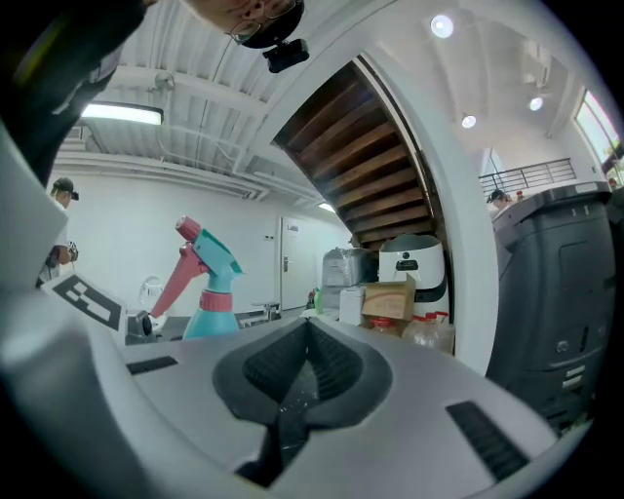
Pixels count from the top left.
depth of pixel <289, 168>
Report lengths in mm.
Roughly 2114 millimetres from the viewpoint.
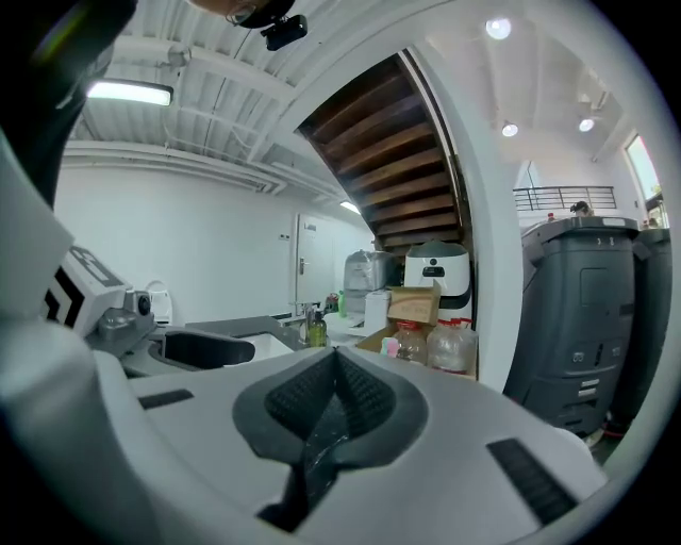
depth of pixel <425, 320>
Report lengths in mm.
Roughly 907 millimetres from the viewpoint.
